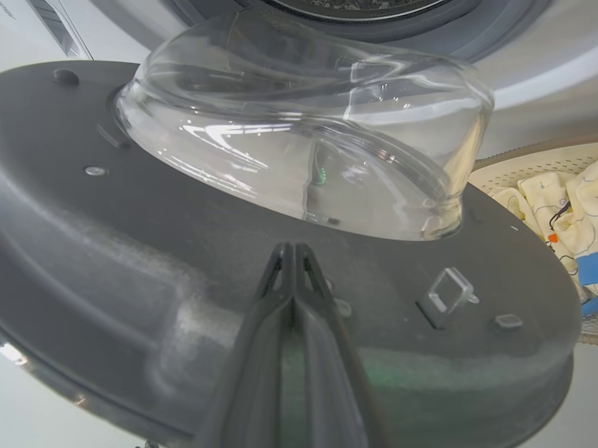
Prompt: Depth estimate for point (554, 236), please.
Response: ~0.397 meters

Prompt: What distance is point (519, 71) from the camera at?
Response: ~0.330 meters

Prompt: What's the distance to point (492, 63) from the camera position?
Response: ~0.332 meters

